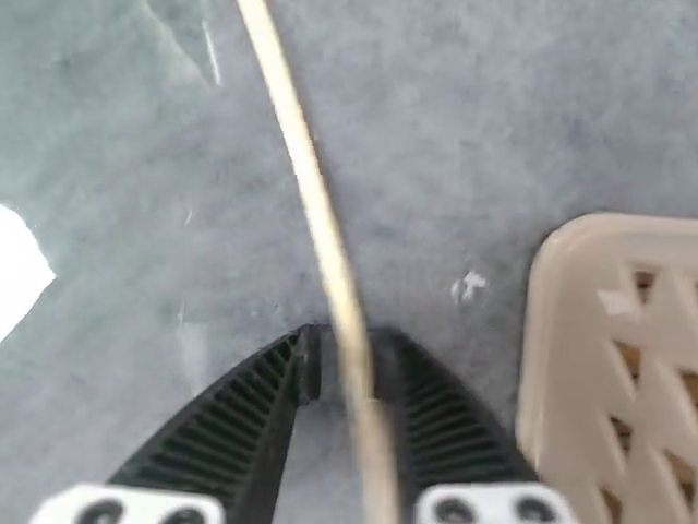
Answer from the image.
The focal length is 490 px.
1. how far is it the wooden chopstick near column 317, row 218 to point column 273, row 266
In meters, please. Round it. Digits only.
0.02
2. How distant is point column 308, row 312 from point column 309, row 413, in meters? Round it. Digits only.
0.03
3. How far is the wooden chopstick near column 317, row 218 from where the picture was taken, in meters? Round it. Digits only.
0.14
4. point column 273, row 266 further from lens than point column 422, row 435
Answer yes or no.
Yes
5. How far into the scene is point column 308, row 312, counting from the camera, in meters? Round it. Digits only.
0.14
6. Find the distance between point column 172, row 143 and the camera. In meters, please. Round it. Digits only.
0.13
7. From the camera, how far is point column 220, row 176, in meters? Round it. Digits only.
0.13
